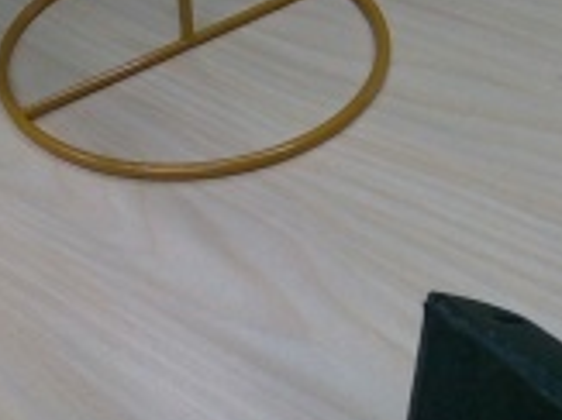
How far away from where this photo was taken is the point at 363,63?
0.313 metres

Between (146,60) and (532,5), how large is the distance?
6.21 inches

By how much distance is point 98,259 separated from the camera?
0.239 metres

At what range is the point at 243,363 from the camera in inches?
8.46

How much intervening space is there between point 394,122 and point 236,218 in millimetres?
73

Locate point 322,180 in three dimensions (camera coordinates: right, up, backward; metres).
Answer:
(0.013, 0.010, -0.268)

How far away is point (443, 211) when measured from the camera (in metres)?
0.260

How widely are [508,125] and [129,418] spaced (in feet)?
0.562

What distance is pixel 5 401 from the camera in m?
0.201

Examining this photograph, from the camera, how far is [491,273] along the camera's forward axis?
0.797ft

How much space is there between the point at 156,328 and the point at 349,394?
5.8 cm

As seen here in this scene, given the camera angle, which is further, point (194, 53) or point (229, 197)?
point (194, 53)

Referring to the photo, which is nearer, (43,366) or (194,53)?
(43,366)

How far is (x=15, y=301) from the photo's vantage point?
0.225 m

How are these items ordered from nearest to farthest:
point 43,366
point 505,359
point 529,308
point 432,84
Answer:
point 505,359
point 43,366
point 529,308
point 432,84

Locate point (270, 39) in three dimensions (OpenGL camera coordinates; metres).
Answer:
(-0.006, 0.070, -0.324)

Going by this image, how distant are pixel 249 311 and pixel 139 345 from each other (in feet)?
0.115

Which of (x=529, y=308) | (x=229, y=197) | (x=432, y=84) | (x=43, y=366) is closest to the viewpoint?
(x=43, y=366)

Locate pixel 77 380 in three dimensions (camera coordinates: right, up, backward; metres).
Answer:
(-0.058, -0.049, -0.207)

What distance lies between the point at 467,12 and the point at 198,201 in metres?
0.149

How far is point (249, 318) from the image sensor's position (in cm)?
22.6

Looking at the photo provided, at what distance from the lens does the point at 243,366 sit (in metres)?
0.214

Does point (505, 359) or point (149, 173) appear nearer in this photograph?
point (505, 359)
